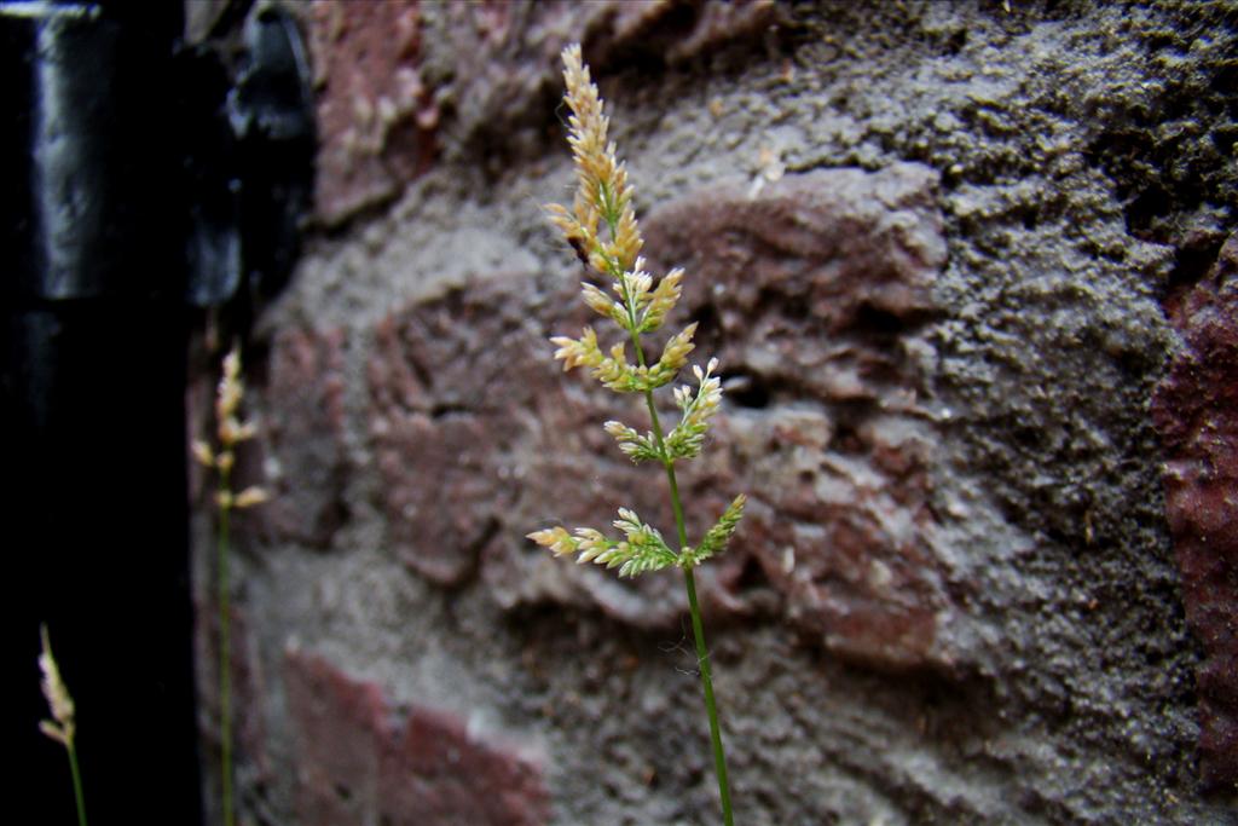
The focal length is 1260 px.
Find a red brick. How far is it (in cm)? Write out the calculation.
Pixel: (786, 448)
Endpoints: (380, 452), (915, 398)
Span in the image = sqrt((915 - 380)^2 + (452 - 398)^2) = 538 px
True span ≈ 17.0 cm
Distance = focal length * true span / span in the image = 1260 * 17.0 / 538 = 39.8 cm
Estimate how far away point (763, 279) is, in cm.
39.7
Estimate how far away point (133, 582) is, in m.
0.554
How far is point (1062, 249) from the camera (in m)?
0.356
